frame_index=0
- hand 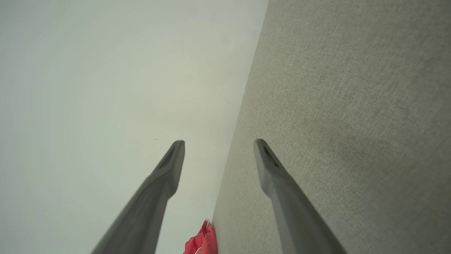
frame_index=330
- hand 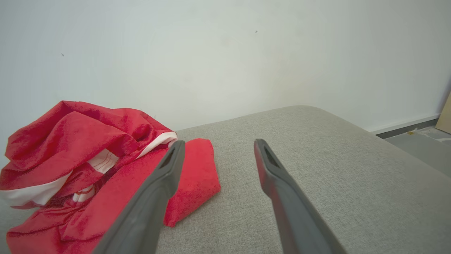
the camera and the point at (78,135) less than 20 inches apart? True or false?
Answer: true
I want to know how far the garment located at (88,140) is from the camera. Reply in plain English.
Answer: The camera is 8.3 inches from the garment located at (88,140).
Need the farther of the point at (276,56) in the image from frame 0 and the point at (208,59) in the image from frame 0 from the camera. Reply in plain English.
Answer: The point at (208,59) in the image from frame 0 is the more distant one.
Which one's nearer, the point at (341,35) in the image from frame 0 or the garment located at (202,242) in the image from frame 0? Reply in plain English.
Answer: That would be the point at (341,35) in the image from frame 0.
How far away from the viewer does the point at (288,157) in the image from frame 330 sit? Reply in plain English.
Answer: I'd estimate 11.1 inches.
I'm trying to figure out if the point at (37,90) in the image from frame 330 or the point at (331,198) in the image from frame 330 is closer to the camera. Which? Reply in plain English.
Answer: That would be the point at (331,198) in the image from frame 330.
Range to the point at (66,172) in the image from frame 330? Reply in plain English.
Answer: The camera is 7.6 inches from the point at (66,172) in the image from frame 330.
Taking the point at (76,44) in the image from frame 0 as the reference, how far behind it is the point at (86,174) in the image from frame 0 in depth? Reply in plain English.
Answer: The gap is 9.9 inches.
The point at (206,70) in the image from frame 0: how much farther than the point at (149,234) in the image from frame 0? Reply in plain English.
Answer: The point at (206,70) in the image from frame 0 is 19.4 inches farther back.
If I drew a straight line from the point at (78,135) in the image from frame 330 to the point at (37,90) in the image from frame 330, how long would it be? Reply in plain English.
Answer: I get 20.1 inches.
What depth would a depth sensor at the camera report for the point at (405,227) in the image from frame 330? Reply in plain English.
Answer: About 6.7 inches from the camera.
